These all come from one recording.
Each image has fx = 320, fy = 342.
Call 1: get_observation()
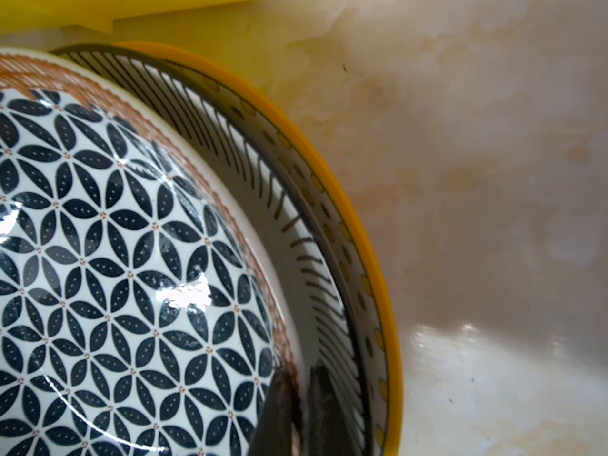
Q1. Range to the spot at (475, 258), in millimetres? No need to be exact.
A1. 111

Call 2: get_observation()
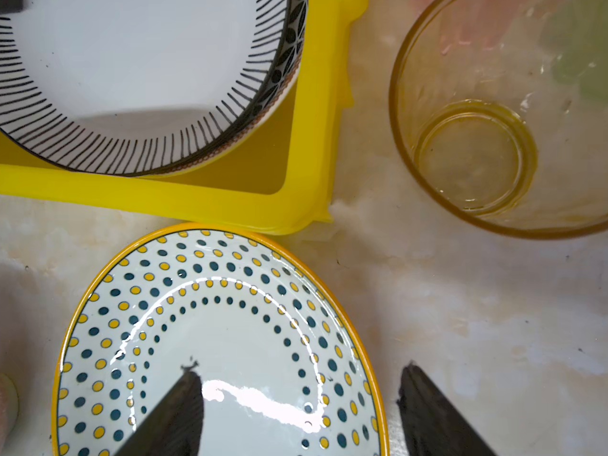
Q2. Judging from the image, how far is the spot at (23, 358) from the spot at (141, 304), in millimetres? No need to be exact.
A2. 135

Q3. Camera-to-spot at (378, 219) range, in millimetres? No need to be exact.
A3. 193

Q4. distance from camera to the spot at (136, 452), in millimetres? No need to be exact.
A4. 68

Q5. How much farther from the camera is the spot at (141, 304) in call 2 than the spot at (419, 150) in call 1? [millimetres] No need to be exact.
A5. 113

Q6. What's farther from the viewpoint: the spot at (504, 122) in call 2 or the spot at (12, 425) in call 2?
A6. spot at (12, 425) in call 2

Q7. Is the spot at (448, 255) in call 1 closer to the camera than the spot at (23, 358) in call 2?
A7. yep

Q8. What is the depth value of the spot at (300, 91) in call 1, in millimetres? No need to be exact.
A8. 120

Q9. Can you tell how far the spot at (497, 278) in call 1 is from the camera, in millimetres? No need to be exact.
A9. 110

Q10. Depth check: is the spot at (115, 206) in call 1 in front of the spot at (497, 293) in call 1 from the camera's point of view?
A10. nope

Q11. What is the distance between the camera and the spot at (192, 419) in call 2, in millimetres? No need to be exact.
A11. 90

